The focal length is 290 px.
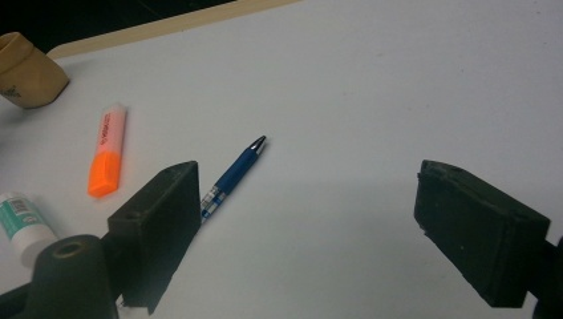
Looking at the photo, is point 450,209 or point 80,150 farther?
point 80,150

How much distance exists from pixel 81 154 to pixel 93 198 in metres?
0.07

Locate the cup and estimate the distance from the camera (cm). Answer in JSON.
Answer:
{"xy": [25, 71], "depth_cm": 37.3}

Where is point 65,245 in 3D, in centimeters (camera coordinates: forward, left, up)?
(6.0, 4.5, -1.8)

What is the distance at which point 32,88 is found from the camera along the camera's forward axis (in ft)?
1.26

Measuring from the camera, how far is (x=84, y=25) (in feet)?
4.20

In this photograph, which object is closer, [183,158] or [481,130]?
[481,130]

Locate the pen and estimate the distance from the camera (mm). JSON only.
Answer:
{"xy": [234, 176], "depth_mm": 210}

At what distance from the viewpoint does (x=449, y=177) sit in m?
0.08

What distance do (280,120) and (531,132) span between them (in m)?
0.16

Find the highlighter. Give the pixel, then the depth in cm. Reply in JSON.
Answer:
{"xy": [109, 158], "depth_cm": 26.5}

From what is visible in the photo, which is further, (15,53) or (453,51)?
(15,53)

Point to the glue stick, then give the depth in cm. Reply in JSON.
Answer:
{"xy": [23, 222], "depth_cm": 23.3}

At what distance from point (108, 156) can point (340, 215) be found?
220 mm

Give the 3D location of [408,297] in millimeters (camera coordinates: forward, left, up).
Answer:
(140, -62, -68)

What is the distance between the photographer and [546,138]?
0.16 metres

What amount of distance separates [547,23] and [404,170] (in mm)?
158

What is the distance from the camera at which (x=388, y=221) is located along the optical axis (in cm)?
16.4

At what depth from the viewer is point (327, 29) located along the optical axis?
28.8cm

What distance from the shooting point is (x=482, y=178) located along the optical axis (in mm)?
160

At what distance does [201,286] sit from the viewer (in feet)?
0.58
